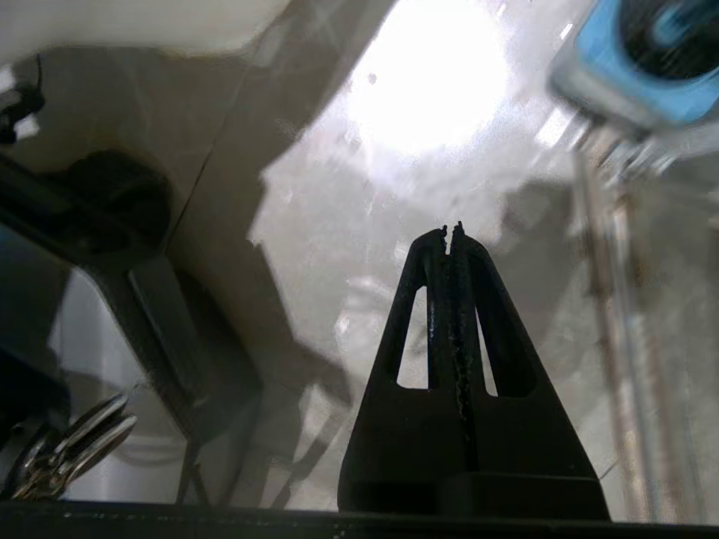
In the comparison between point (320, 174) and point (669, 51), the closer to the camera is point (669, 51).
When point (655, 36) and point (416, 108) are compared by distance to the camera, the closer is point (655, 36).
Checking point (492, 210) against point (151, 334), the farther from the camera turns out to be point (492, 210).
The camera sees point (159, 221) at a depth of 553 mm.
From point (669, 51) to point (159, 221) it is 501 mm.
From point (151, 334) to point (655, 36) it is 403 mm.
